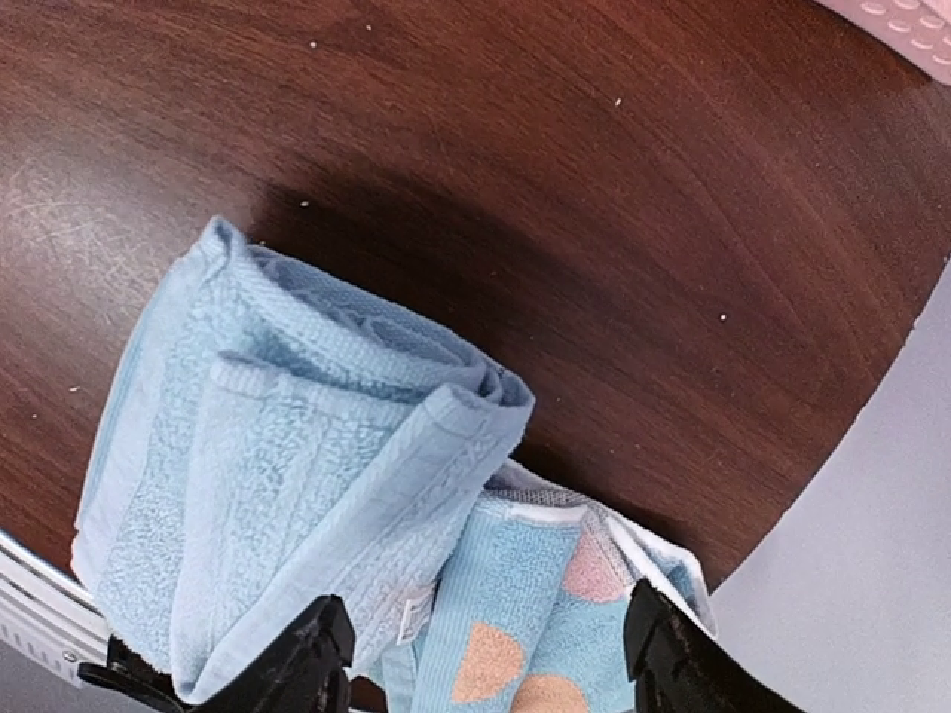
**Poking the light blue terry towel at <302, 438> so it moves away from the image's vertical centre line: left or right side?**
right

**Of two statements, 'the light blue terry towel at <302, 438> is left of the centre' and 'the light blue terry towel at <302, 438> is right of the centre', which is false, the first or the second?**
the second

